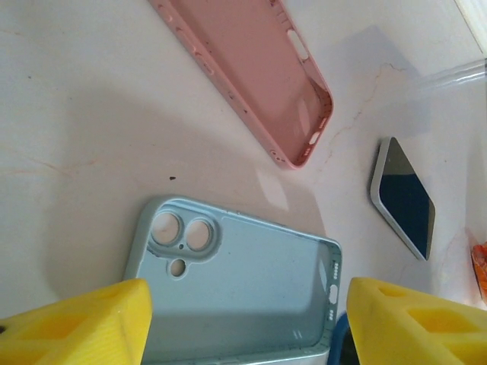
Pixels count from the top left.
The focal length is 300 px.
<question>Pushing the phone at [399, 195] leftward: does that bring it nearer the image centre?
1) no 2) yes</question>
<answer>2)</answer>
<question>Would a small leftward step of the gripper, as seen by the wrist camera, shrink its side-to-side gap to the phone?
1) yes 2) no</question>
<answer>2)</answer>
